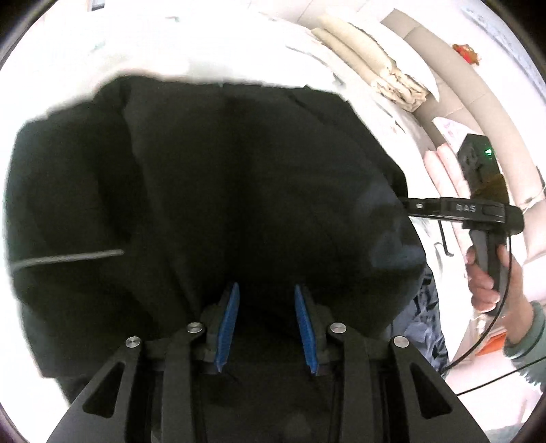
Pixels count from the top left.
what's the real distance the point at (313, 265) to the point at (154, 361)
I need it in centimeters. 11.9 cm
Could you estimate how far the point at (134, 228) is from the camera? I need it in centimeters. 12.5 cm
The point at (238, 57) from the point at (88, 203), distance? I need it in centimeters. 40.5 cm
